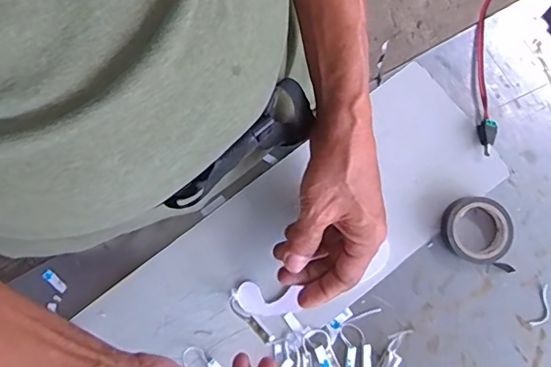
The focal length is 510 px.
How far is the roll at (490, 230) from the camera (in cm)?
44.8
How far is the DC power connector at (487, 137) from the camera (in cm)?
47.1
